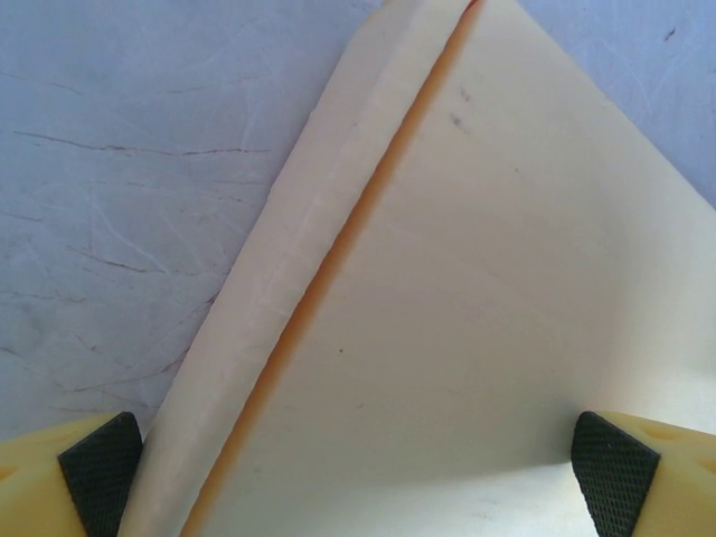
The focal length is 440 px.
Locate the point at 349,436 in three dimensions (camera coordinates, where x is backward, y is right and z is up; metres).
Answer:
(-0.071, 0.000, -0.027)

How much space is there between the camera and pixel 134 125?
0.272ft

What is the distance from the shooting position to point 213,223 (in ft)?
0.30

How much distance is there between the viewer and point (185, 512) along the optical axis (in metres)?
0.07

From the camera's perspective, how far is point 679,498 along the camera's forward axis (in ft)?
0.21

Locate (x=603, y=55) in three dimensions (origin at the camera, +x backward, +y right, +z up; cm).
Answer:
(-11.6, 6.8, 5.8)

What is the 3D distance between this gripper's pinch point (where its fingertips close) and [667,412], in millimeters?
76

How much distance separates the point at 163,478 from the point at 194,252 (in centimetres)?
4.4

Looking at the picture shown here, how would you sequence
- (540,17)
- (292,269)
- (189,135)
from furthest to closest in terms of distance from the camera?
(540,17)
(189,135)
(292,269)

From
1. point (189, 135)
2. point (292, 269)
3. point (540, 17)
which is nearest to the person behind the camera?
point (292, 269)

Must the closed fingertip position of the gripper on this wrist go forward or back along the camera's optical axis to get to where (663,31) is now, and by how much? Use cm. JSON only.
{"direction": "forward", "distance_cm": 2.9}

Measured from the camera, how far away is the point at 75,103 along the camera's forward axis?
0.258 ft

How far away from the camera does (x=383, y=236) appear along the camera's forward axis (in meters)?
0.07

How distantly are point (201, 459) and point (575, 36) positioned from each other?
128 mm

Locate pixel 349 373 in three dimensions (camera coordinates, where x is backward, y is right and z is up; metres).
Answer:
(-0.069, 0.000, -0.016)

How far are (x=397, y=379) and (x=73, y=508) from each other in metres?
0.06

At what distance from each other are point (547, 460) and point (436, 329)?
0.04m

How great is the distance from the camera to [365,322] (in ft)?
0.22

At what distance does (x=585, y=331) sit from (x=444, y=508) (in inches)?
1.72

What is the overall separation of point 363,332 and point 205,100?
0.06 metres

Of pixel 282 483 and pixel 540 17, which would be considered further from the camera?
pixel 540 17

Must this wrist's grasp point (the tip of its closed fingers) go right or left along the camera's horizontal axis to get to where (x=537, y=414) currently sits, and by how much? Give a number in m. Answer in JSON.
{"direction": "right", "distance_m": 0.036}

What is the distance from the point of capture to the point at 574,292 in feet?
0.27

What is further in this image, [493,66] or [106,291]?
[106,291]

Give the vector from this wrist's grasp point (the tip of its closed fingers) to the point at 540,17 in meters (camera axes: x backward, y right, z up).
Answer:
(-0.014, 0.046, 0.097)

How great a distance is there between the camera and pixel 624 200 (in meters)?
0.08
